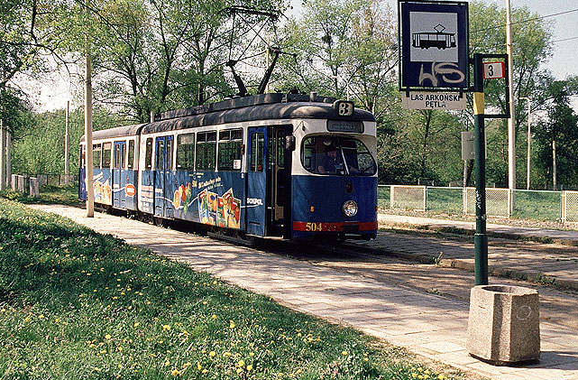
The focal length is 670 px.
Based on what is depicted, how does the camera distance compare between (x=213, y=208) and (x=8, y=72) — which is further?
(x=8, y=72)

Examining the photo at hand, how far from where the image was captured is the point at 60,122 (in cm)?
6522

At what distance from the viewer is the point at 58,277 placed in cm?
892

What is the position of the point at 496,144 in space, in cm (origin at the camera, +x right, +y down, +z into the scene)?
(2078, -460, 6882)

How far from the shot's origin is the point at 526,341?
657cm

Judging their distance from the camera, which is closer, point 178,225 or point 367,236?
point 367,236

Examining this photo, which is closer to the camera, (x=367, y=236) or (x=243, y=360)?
(x=243, y=360)

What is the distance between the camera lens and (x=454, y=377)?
5.95 meters

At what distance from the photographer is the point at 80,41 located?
54.3 ft

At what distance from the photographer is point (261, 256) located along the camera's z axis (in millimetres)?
14433

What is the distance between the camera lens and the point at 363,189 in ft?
49.7

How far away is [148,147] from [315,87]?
1100 inches

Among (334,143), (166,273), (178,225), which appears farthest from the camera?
(178,225)

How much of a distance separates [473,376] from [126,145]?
798 inches

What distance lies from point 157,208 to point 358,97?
29.3 m

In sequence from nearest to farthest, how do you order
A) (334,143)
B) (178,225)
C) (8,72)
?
1. (334,143)
2. (178,225)
3. (8,72)

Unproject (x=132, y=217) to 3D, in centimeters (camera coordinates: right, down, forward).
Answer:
(-612, 109, 2565)

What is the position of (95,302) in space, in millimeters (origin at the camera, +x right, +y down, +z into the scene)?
(-2246, 1306, 7639)

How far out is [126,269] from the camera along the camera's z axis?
10.1 m

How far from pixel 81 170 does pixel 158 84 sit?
418 inches

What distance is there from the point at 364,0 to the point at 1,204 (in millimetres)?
33300

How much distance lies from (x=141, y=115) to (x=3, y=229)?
2858 centimetres

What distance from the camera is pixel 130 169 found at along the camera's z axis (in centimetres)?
2427
